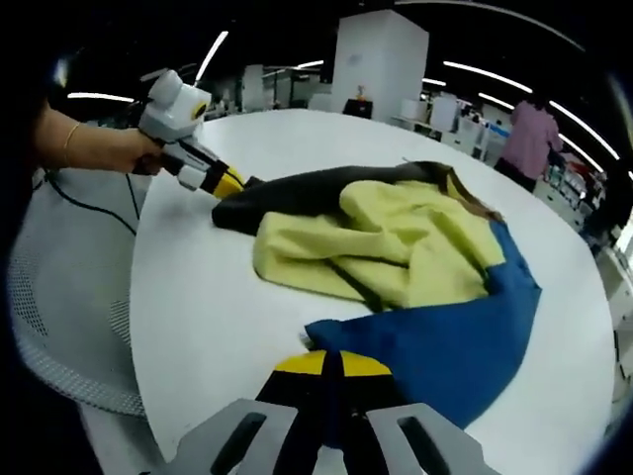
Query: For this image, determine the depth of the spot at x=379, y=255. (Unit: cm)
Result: Approximately 16.6 cm.
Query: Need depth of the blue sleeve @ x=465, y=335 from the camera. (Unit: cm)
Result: 11.4 cm from the camera.
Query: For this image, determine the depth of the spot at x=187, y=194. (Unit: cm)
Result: Somewhere near 27.4 cm.
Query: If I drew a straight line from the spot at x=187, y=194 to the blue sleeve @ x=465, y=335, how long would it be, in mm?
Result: About 390 mm apart.
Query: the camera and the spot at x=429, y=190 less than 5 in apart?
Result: No
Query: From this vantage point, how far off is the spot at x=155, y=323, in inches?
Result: Somewhere near 4.8 in.
